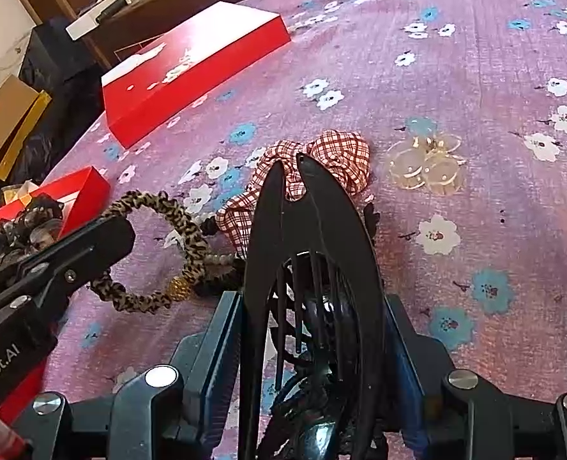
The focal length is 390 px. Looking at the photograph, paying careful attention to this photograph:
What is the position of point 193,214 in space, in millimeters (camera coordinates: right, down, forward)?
(-67, -11, 285)

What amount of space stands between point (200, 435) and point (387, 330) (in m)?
0.05

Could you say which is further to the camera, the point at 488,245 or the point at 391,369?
the point at 488,245

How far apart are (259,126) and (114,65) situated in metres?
1.17

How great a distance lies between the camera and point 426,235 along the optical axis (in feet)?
0.62

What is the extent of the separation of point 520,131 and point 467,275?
0.10 meters

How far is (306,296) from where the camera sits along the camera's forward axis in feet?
0.36

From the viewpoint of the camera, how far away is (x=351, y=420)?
0.09 metres

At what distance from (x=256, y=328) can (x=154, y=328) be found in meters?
0.14

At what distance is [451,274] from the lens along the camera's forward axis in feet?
0.56

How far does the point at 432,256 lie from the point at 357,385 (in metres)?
0.10

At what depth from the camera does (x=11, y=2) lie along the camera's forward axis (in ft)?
3.95

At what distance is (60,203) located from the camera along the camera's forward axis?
1.130ft

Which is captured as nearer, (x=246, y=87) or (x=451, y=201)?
(x=451, y=201)

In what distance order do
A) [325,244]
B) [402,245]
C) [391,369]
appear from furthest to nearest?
[402,245] → [325,244] → [391,369]

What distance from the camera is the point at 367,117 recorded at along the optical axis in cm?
26.8

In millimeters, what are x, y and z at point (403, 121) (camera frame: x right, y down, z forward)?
(81, -73, 249)

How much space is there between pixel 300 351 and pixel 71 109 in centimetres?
126.4

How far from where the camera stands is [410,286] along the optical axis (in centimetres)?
17.5

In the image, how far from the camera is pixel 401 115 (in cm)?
25.4

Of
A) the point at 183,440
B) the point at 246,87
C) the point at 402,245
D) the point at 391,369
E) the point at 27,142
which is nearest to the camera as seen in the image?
the point at 183,440

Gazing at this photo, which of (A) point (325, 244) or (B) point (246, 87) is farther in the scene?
(B) point (246, 87)

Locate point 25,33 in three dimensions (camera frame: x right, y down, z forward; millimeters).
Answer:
(-1183, -847, 1311)
